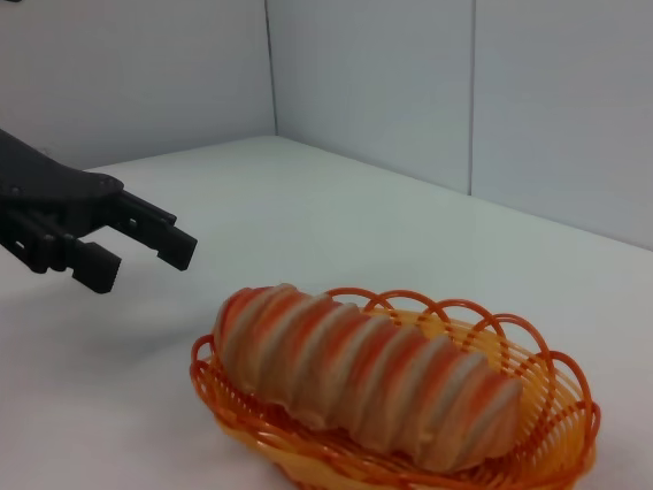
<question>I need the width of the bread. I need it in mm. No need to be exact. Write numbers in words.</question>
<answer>fifty-seven millimetres</answer>
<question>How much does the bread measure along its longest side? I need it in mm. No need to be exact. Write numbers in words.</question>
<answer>one hundred forty-nine millimetres</answer>
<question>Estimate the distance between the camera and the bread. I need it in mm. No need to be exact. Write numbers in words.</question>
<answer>three hundred ten millimetres</answer>
